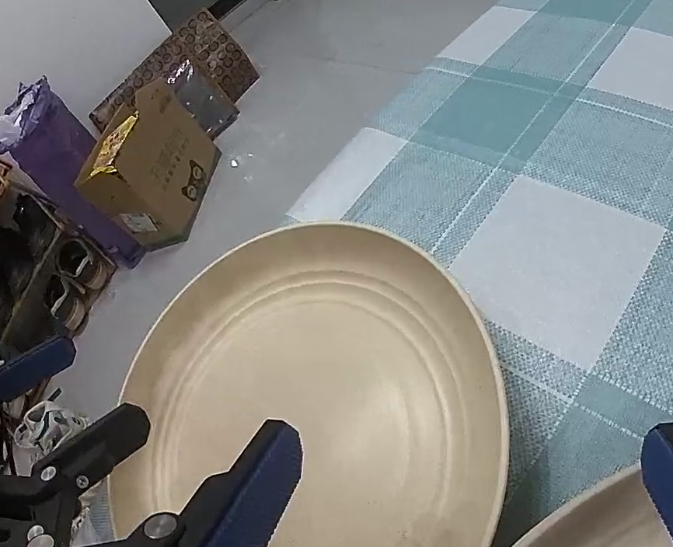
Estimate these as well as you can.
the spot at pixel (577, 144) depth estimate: 20.6 centimeters.
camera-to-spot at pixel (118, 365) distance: 108.7 centimeters.
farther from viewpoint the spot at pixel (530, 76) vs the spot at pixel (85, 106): The spot at pixel (85, 106).
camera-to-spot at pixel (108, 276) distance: 129.3 centimeters.
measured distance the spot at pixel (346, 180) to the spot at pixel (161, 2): 213.7 centimeters.
